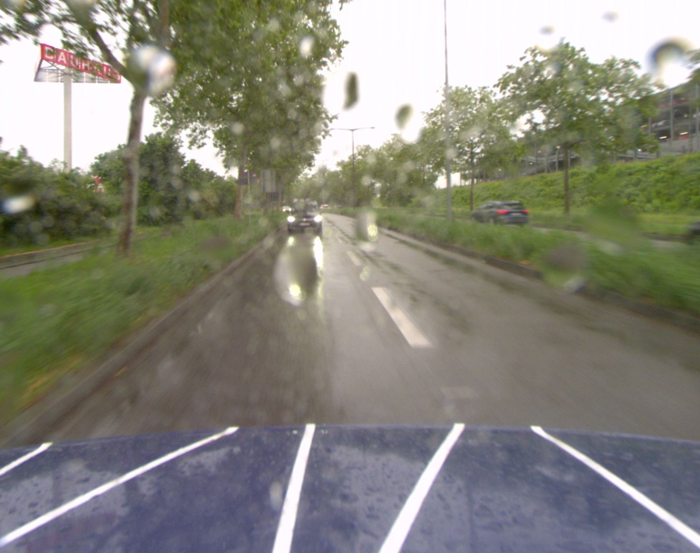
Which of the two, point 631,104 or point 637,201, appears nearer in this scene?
point 631,104

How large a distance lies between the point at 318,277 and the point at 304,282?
62 centimetres

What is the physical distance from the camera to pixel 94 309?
4938mm

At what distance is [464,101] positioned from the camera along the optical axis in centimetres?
3539

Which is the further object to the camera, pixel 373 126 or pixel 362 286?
pixel 373 126

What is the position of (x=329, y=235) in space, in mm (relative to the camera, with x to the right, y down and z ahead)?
(-1059, -1964, 20716)

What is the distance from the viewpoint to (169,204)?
2926 centimetres

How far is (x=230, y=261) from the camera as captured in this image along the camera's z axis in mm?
11015

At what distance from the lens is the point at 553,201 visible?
1992 inches

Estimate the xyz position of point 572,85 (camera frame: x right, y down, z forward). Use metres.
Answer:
(11.49, -9.97, 22.70)

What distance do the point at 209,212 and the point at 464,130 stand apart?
24365 millimetres

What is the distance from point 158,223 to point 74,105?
35597 mm

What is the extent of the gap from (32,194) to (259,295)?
11877 mm

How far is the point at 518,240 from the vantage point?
10.4m

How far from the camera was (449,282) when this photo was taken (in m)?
9.03

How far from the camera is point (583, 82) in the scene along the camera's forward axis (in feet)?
69.5

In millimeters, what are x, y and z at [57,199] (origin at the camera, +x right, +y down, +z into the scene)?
(-11688, -2990, 16288)

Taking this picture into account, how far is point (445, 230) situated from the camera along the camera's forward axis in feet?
47.2

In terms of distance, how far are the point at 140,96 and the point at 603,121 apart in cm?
2307

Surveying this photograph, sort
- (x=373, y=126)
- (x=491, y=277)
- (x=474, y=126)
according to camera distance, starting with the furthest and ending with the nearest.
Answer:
(x=373, y=126)
(x=474, y=126)
(x=491, y=277)

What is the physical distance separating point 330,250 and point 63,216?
1191 centimetres

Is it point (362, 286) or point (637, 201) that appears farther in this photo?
point (637, 201)

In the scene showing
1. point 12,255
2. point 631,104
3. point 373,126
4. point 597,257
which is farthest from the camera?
point 373,126
